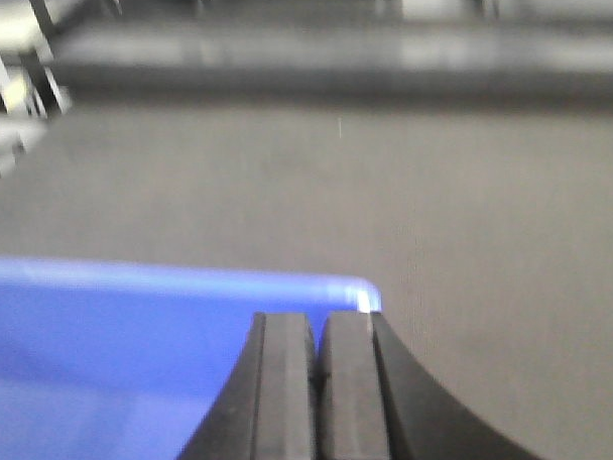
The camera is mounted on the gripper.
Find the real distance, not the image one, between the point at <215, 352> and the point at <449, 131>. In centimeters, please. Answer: around 56.3cm
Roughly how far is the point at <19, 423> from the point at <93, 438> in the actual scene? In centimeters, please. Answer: around 7.9cm
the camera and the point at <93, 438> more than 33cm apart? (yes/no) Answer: yes
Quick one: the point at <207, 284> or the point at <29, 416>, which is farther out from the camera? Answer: the point at <29, 416>
